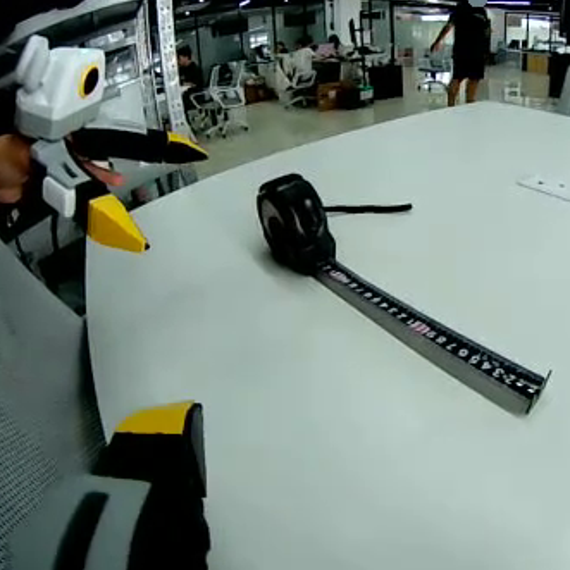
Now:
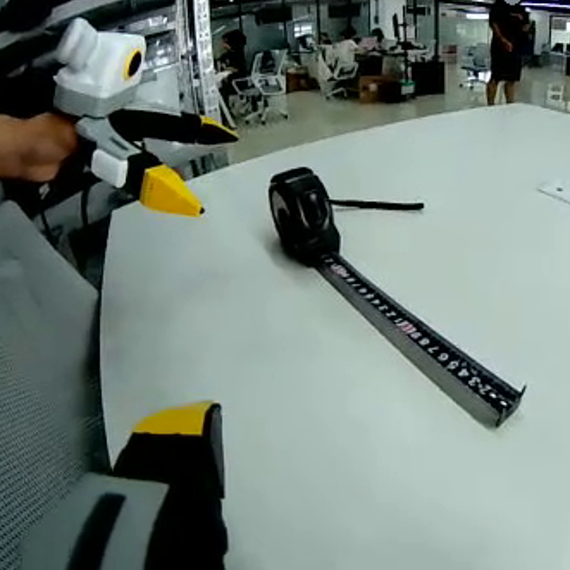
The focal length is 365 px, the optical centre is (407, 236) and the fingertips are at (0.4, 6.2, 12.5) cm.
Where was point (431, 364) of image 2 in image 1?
[450, 360]
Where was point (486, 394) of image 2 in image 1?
[512, 383]
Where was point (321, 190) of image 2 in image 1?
[314, 196]
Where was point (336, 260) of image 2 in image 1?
[334, 267]
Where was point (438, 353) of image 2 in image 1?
[457, 350]
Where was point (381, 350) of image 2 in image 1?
[391, 350]
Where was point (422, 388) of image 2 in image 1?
[437, 384]
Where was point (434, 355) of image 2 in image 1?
[454, 351]
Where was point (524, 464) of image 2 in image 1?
[544, 452]
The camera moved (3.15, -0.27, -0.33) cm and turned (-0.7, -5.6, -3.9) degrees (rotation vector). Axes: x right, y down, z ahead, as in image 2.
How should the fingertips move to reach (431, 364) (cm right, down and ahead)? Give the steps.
Match in image 1: (450, 360)
Lens distortion: small
With the camera's turn undone = (450, 360) rotated by (0.7, 5.6, 3.9) degrees = (478, 361)
Disparity in x = 478 − 431 = 47 px
Pixels from centre = 478 − 407 = 71 px
Depth = (focal length × move right − pixels from centre × move ahead) ÷ disparity = (365 × 3.15 − 71 × (-0.33)) ÷ 47 = (1149.75 − (-23.43)) ÷ 47 = 1173.18 ÷ 47 = 25.0 cm
Right of the camera ≈ 1.7 cm
Down from the camera ≈ 9.1 cm
Offset = (right, down, depth) − fingertips = (1.7, 9.1, 25.0) − (0.4, 6.2, 12.5) = (1.3, 2.9, 12.5) cm
Would the fingertips close on that exact spot? no
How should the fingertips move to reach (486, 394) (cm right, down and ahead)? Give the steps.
Match in image 1: (512, 383)
Lens distortion: significant, but it mostly cancels in the depth
With the camera's turn undone = (512, 383) rotated by (0.7, 5.6, 3.9) degrees = (541, 391)
Disparity in x = 541 − 486 = 55 px
Pixels from centre = 541 − 407 = 134 px
Depth = (focal length × move right − pixels from centre × move ahead) ÷ disparity = (365 × 3.15 − 134 × (-0.33)) ÷ 55 = (1149.75 − (-44.22)) ÷ 55 = 1193.97 ÷ 55 = 21.7 cm
Right of the camera ≈ 5.1 cm
Down from the camera ≈ 10.2 cm
Offset = (right, down, depth) − fingertips = (5.1, 10.2, 21.7) − (0.4, 6.2, 12.5) = (4.7, 4.0, 9.2) cm
Would the fingertips close on that exact spot? no
